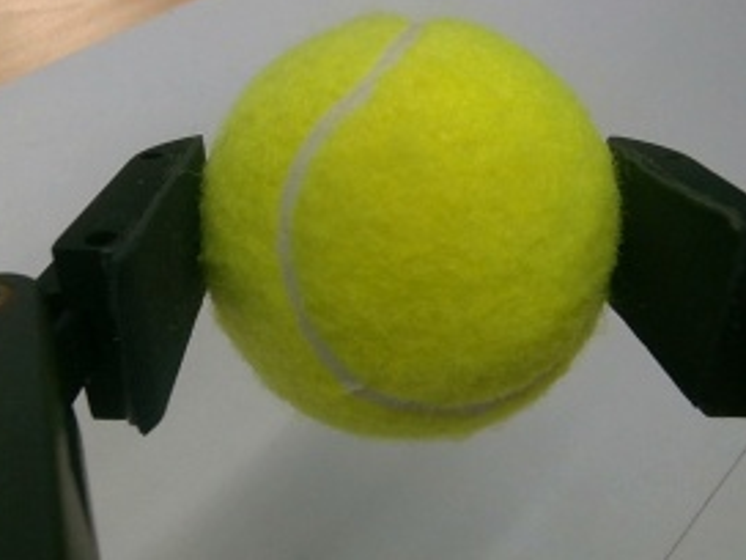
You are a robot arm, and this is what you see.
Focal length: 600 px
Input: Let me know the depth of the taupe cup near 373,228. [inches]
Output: There isn't a taupe cup in this view.
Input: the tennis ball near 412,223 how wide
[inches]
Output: 2.7 inches
